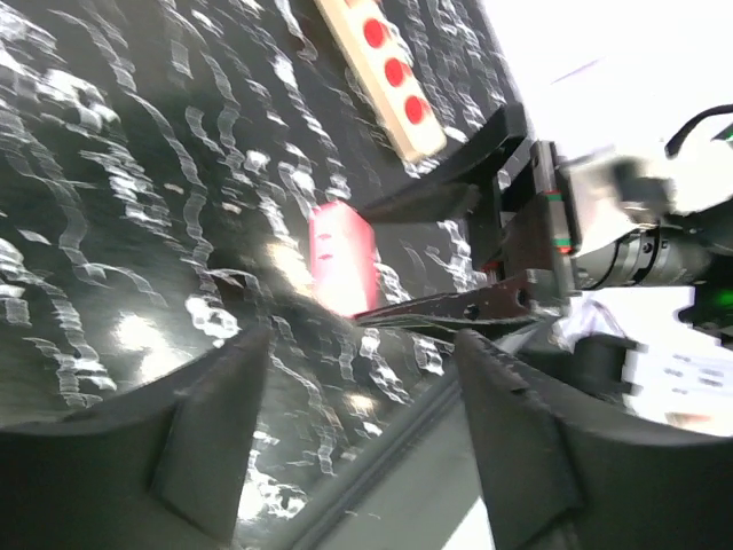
Q1. At what distance from the camera does the spot at pixel (641, 386) appear? Answer in centimetres. Leave out the unit.
A1. 44.1

Q2. Find the depth of the spot at pixel (336, 317). Answer in centimetres. Leave out the unit.
A2. 43.8

Q3. Estimate the extra distance from the camera to the spot at pixel (388, 240) compared with the spot at pixel (268, 398). Answer in centimetres. Leave out the unit.
A3. 10.4

